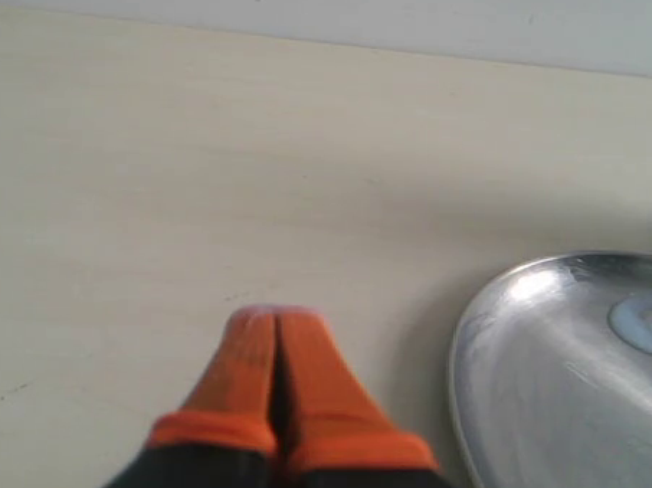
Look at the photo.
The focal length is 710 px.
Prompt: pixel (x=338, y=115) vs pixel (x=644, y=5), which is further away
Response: pixel (x=644, y=5)

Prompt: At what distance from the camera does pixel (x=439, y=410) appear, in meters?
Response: 0.344

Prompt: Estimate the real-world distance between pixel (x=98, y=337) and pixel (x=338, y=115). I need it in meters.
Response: 0.281

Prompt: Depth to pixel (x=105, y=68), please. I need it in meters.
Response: 0.560

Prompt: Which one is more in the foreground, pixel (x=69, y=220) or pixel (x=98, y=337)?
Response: pixel (x=98, y=337)

